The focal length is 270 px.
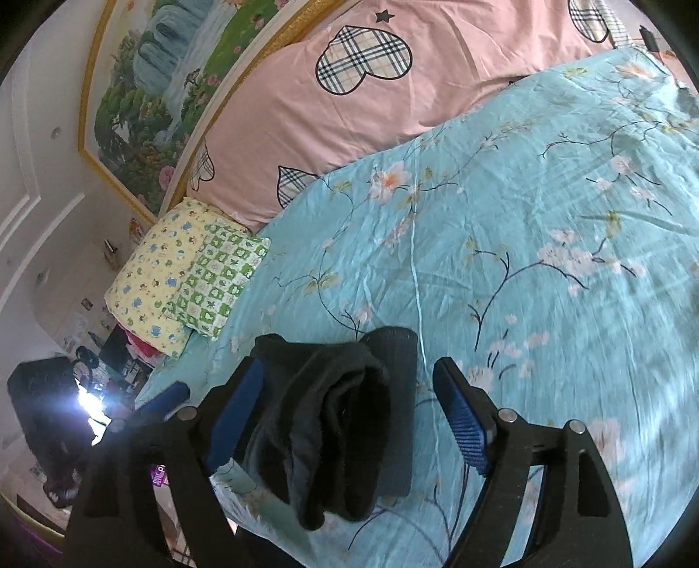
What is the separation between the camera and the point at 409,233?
13.88 inches

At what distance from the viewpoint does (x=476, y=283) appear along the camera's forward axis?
21.5 cm

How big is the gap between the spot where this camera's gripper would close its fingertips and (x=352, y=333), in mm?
190

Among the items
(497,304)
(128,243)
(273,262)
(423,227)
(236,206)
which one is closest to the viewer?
(497,304)

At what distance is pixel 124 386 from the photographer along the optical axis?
6.597 ft

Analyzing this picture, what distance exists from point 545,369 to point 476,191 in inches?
9.17

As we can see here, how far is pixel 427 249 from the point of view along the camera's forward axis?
11.77 inches

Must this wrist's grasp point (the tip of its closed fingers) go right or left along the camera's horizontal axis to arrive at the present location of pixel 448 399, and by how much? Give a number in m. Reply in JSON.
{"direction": "right", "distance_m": 0.039}

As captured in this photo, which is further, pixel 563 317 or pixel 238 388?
pixel 563 317

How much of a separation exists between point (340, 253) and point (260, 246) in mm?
411

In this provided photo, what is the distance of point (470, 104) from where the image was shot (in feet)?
1.337

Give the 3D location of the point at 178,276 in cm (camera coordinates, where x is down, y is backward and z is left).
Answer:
(-3.8, -75.1, 54.3)

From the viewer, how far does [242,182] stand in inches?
28.56

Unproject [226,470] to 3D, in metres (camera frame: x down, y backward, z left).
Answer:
(0.270, -0.303, 0.178)

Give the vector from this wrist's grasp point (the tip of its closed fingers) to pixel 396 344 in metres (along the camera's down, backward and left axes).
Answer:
(0.003, -0.057, -0.035)

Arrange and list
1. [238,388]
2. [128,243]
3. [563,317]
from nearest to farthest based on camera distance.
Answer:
[238,388] < [563,317] < [128,243]

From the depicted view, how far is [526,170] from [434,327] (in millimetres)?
212

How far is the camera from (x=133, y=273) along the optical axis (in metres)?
0.709

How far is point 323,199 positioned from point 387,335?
20.24 inches

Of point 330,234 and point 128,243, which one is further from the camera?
point 128,243

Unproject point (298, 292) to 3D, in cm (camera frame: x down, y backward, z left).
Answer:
(0.7, -48.7, 8.8)

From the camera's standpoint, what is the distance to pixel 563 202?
17.8 centimetres

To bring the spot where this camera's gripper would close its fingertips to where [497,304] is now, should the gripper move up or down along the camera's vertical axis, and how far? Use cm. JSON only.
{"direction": "up", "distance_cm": 2.4}

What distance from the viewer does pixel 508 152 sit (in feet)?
0.897

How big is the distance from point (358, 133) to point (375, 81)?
13.4 cm

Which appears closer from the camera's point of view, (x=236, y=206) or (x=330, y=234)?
(x=330, y=234)

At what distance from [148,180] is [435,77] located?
1520mm
